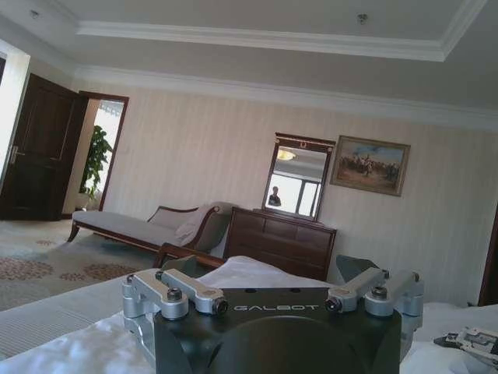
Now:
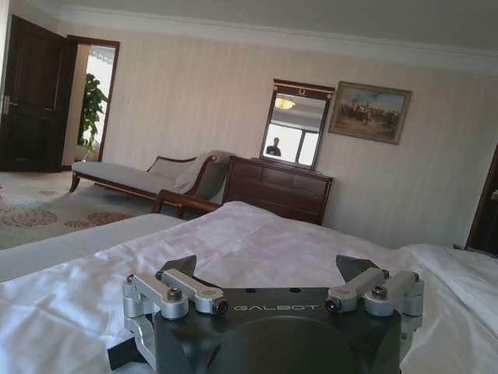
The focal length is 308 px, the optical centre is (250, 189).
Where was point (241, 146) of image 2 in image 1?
[244, 197]
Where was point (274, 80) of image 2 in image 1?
[275, 134]
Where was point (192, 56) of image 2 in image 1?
[197, 111]
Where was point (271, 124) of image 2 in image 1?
[272, 175]
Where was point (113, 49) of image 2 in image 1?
[121, 103]
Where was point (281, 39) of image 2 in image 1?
[282, 96]
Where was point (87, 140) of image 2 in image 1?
[89, 189]
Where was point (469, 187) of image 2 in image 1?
[475, 239]
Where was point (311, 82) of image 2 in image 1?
[312, 136]
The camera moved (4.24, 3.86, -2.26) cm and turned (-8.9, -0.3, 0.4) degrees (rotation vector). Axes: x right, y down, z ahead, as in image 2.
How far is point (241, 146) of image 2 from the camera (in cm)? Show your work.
Same point in image 1: (244, 197)
Lens distortion: small
Corrected for the turn = (244, 197) rotated by (8.9, 0.3, -0.4) degrees = (245, 149)
Disparity in x = 245 − 241 = 4 px, too small to triangulate
Estimated depth ≈ 380.7 cm
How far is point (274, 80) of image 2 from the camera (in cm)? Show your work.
Same point in image 1: (275, 134)
Lens distortion: small
Corrected for the turn = (275, 134) rotated by (8.9, 0.3, -0.4) degrees = (277, 83)
Disparity in x = 277 − 274 = 3 px, too small to triangulate
Estimated depth ≈ 358.0 cm
